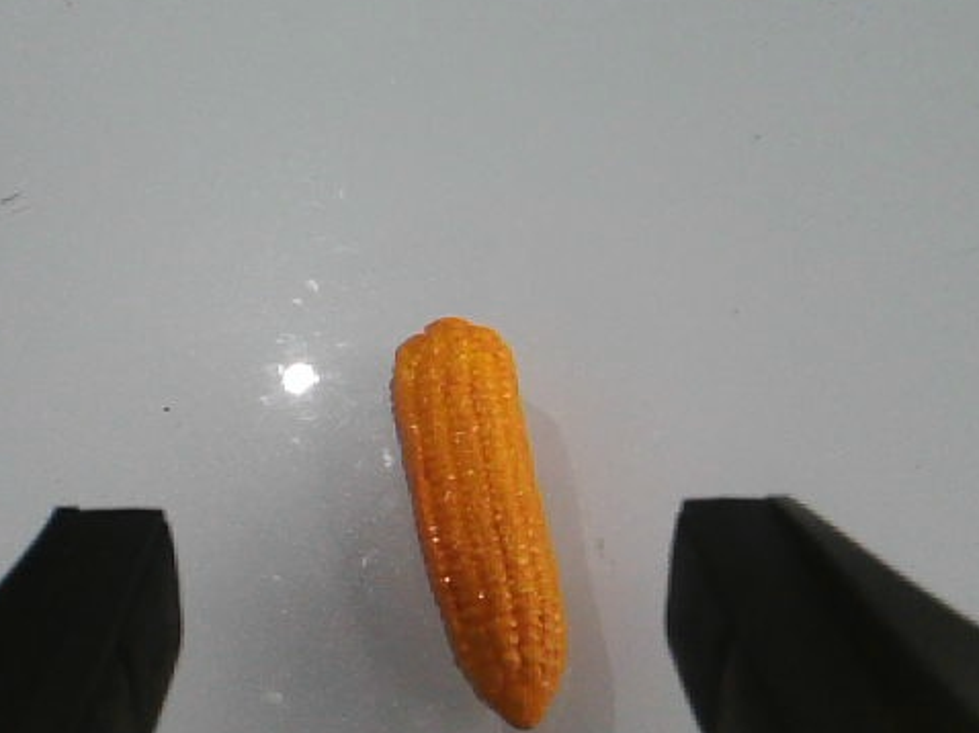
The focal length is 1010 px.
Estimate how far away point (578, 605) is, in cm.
34.2
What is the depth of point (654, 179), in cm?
42.5
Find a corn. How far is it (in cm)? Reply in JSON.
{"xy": [482, 529], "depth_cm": 31.8}
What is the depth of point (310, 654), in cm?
35.2
